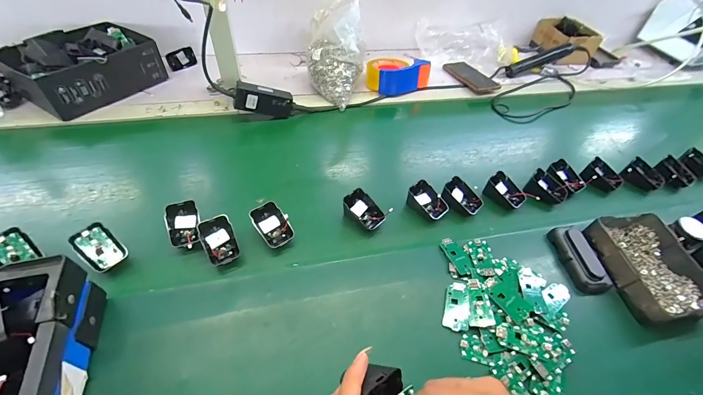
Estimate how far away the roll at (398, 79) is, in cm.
79.3
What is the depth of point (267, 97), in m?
0.645
